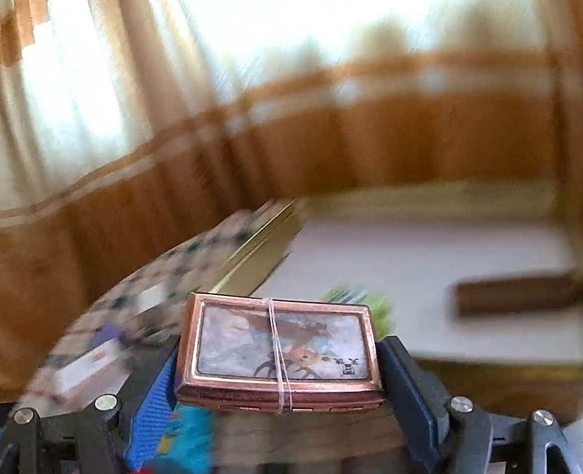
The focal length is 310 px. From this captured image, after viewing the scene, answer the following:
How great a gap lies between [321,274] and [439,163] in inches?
11.36

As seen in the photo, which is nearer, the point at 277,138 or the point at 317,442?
the point at 317,442

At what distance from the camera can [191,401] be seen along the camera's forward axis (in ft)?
0.281

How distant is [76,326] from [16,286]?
0.789m

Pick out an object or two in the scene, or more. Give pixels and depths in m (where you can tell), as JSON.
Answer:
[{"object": "flat copper-framed picture case", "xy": [278, 350], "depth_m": 0.099}, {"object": "green block", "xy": [359, 299]}, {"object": "brown comb", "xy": [516, 297], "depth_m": 0.160}, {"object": "gold tin", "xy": [258, 249], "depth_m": 0.314}]

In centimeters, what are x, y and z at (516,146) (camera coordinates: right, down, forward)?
(36.6, -15.3, 39.4)

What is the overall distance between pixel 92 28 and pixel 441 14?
83.1cm

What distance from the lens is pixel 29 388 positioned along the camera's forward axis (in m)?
0.233

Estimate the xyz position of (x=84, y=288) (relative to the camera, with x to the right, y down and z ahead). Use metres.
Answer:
(-0.841, 0.195, 1.052)

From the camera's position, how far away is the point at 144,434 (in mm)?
63

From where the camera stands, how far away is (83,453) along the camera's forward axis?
0.148ft

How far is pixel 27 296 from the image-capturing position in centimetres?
79.6

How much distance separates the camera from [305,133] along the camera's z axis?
1.772 feet

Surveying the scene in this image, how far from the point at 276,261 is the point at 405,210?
14.7 cm

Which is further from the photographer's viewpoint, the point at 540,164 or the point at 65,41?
the point at 65,41

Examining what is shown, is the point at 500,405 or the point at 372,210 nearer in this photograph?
the point at 500,405

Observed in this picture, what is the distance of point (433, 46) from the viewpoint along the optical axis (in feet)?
1.129

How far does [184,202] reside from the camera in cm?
68.5
